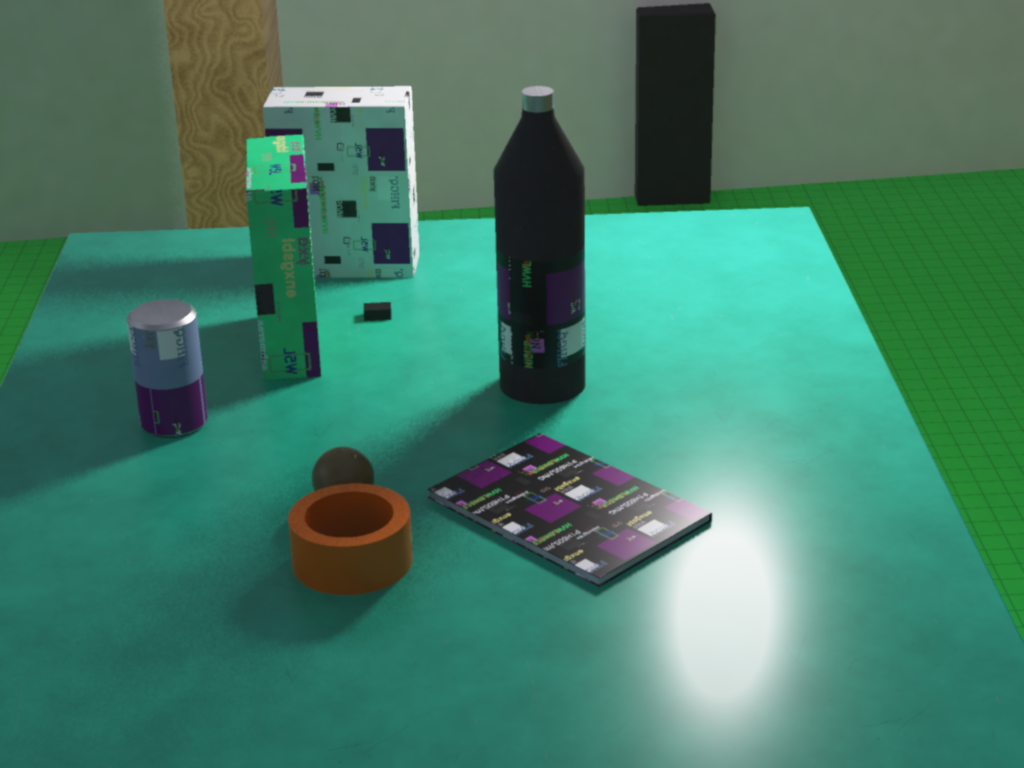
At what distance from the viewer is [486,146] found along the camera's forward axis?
4.573 meters

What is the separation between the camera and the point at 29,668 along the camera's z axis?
1470mm

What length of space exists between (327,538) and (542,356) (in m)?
0.372

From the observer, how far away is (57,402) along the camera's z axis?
1878mm

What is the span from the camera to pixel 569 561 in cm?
157.4

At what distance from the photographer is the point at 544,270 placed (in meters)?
1.784

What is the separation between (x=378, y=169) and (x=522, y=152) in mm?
366

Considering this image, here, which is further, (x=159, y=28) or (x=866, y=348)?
(x=159, y=28)

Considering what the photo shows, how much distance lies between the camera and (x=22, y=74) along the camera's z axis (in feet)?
14.221

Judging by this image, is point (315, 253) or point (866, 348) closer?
point (866, 348)

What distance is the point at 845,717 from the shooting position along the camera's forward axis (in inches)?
54.74

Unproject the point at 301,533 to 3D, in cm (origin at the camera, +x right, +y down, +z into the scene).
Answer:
(-17.6, 12.5, 155.1)

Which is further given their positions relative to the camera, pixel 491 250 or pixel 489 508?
pixel 491 250

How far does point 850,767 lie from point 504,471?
49.2cm

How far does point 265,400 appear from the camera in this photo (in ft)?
6.140

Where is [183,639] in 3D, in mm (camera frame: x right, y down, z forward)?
(-266, 207, 1501)

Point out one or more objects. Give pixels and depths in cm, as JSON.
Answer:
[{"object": "can", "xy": [167, 368], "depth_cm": 176.7}, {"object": "ball", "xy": [342, 468], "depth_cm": 164.4}]

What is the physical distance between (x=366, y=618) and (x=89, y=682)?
0.744ft
